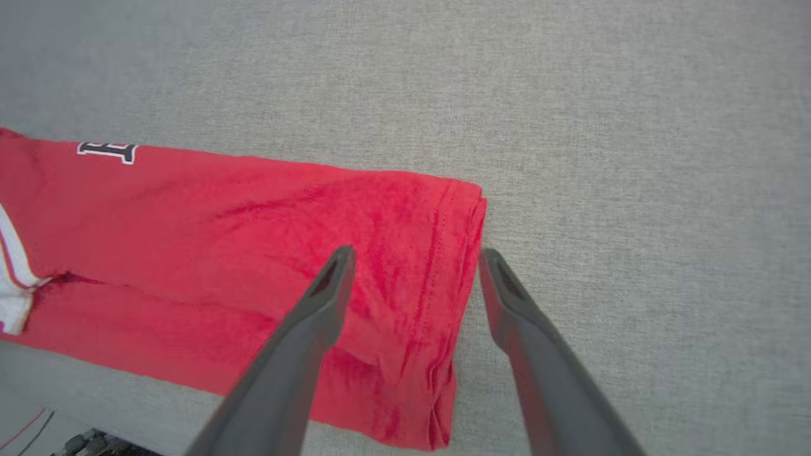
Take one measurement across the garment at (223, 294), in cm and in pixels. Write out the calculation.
Actual size ≈ 13.7 cm
Edges: (209, 390), (244, 157)
Size in pixels = √((244 − 209)² + (390 − 157)²) = 236 px
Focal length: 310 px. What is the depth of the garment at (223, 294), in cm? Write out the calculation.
Depth = focal length × actual size / size in pixels = 310 × 13.7 / 236 = 18.0 cm
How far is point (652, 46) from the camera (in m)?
0.165
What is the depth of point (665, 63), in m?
0.162
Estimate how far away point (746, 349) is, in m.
0.133
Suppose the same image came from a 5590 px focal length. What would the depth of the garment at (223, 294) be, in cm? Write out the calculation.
Depth = focal length × actual size / size in pixels = 5590 × 13.7 / 236 = 324.5 cm
